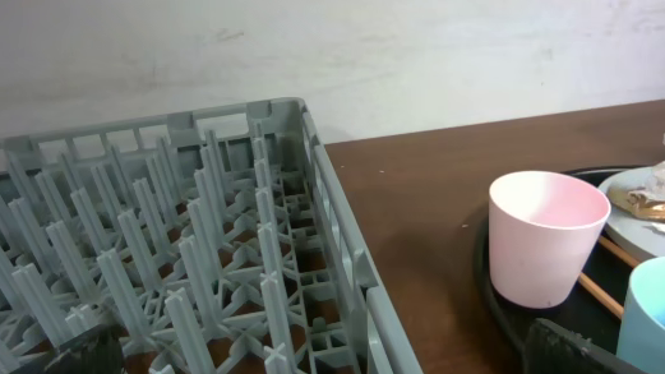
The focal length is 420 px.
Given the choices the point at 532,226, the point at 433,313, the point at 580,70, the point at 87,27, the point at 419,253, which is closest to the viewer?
the point at 532,226

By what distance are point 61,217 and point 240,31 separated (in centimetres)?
31.0

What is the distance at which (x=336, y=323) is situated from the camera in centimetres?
29.5

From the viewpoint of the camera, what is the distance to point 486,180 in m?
0.495

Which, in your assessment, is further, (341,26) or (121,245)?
(341,26)

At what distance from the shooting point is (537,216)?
327 millimetres

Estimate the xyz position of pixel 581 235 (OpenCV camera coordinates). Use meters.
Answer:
(0.157, 0.031, 0.262)

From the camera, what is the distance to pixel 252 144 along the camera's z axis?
20.79 inches

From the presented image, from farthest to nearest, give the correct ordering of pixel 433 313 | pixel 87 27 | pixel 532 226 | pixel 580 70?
pixel 580 70 → pixel 87 27 → pixel 433 313 → pixel 532 226

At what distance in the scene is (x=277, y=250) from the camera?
297 millimetres

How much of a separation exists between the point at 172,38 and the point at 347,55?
23.2cm

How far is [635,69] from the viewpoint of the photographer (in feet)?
2.109

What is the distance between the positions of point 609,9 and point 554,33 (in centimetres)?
8.1

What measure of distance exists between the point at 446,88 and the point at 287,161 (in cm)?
26.5

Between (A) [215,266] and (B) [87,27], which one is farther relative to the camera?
(B) [87,27]

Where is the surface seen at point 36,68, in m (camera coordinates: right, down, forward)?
(-0.384, -0.154, 0.531)

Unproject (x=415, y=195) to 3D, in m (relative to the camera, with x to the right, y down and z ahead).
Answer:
(0.095, 0.010, 0.479)

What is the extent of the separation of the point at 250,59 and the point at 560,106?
48.0cm

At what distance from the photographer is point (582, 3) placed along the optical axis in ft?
1.921

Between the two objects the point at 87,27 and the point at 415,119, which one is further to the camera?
the point at 415,119

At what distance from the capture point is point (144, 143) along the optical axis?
1.627 ft

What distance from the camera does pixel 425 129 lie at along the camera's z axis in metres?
0.643

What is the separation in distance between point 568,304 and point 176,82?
51.8cm
